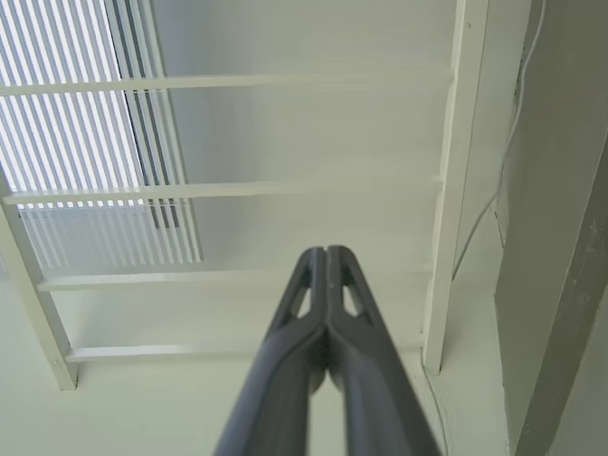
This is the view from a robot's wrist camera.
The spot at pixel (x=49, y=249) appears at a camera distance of 103 centimeters.
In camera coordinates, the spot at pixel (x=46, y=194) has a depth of 83 centimeters.
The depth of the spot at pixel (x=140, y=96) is 80 centimeters.
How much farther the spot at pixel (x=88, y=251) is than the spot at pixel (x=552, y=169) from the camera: 29 centimeters.
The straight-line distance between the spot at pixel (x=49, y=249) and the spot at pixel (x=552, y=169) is 107 centimeters.
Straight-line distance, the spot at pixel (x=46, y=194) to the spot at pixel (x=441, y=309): 81 centimeters.
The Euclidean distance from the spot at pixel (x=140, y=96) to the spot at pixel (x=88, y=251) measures 43 centimeters.
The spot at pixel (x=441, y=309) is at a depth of 92 centimeters.
